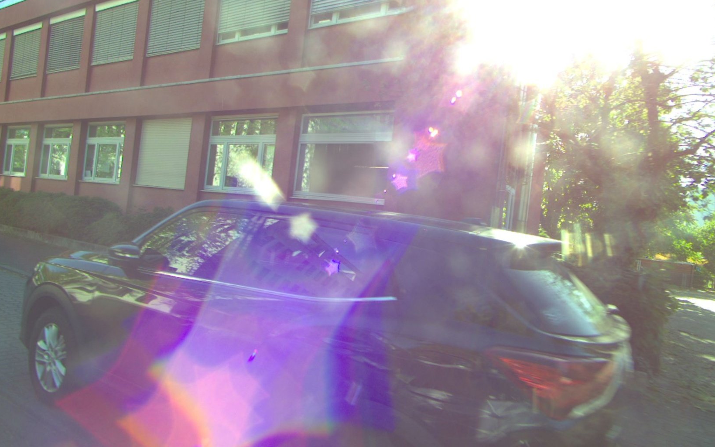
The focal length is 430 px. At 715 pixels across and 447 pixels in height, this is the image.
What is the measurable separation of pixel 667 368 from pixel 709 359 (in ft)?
8.66

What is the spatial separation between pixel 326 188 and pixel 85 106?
958 centimetres

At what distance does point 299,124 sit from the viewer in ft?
32.2

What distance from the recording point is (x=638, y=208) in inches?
266

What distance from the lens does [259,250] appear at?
2344mm

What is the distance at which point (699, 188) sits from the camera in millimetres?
7988

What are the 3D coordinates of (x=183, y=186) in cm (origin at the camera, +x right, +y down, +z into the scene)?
(-472, -95, 1167)

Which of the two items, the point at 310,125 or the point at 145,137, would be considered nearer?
the point at 310,125

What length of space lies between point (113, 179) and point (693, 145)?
47.0 ft

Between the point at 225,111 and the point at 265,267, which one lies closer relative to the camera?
the point at 265,267

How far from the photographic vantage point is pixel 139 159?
42.0 feet

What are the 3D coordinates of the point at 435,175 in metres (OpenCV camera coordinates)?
(1.43, -0.84, 7.99)

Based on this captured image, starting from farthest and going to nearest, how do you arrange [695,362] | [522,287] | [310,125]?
[310,125] → [695,362] → [522,287]

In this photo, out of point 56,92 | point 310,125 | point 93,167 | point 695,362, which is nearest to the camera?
point 695,362

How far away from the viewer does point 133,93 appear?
12.5 metres

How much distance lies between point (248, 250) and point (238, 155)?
10636 mm

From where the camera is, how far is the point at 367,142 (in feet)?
29.4

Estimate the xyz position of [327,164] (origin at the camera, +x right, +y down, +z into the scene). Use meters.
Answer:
(-0.67, -1.25, 9.50)

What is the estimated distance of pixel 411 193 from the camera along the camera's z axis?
7.99 m

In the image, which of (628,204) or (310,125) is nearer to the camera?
(628,204)

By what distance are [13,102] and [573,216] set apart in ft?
67.8

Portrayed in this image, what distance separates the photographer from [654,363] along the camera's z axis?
18.4ft

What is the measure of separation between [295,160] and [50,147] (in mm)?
11429
